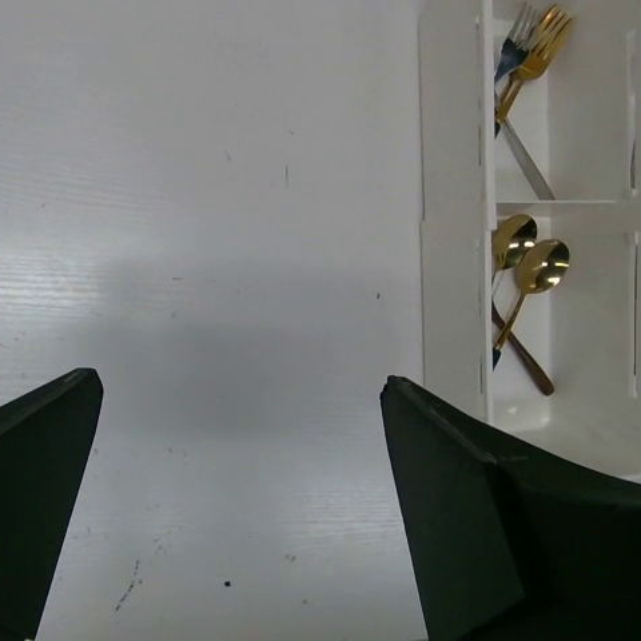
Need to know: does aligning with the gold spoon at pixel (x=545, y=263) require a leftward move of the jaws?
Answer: no
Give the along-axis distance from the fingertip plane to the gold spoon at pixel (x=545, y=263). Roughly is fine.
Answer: 9 in
